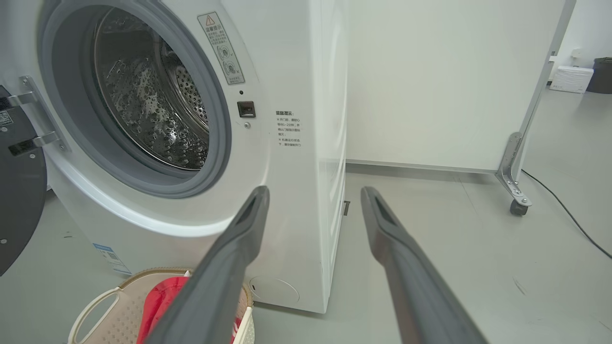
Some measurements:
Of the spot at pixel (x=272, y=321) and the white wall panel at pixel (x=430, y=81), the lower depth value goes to the spot at pixel (x=272, y=321).
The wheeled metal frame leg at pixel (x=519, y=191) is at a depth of 78.5 centimeters.
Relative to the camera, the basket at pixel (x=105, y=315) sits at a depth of 42.0 centimeters.
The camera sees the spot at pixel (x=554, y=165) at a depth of 100.9 centimeters.
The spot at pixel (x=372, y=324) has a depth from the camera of 51.6 centimeters.
